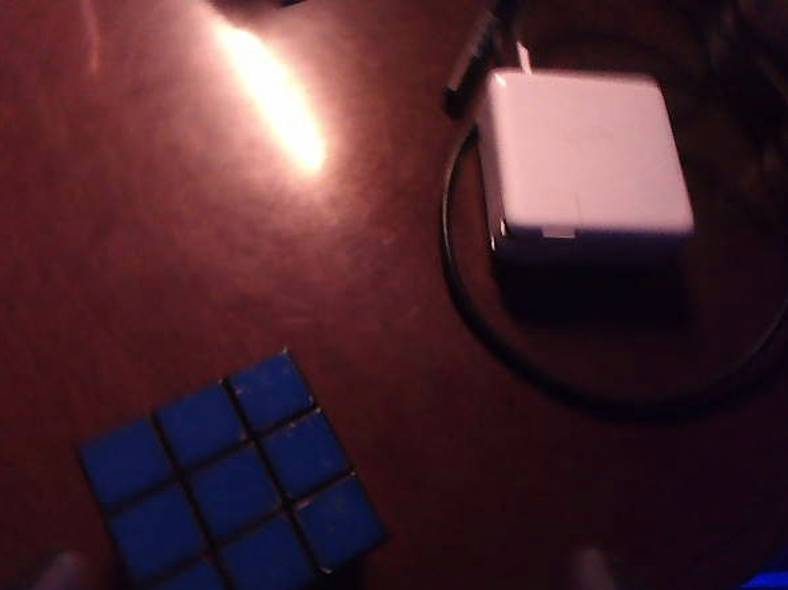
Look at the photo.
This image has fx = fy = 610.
the white charger located at (585, 152) L-R distance from jaws (millimeters; use signs: + is left) = -86
the cube located at (233, 495) left or right of hand = left
